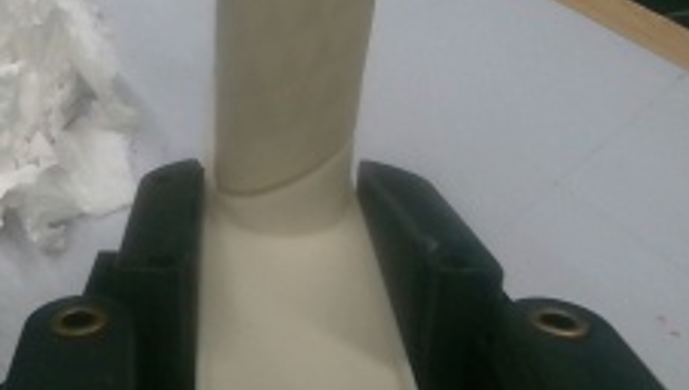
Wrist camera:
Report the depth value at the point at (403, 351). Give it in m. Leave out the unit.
0.081
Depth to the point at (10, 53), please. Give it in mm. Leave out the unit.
214
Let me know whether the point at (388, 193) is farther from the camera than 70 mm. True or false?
true
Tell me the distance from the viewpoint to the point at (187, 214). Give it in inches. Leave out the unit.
3.5
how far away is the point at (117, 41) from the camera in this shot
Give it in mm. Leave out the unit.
297
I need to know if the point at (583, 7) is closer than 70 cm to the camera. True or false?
true
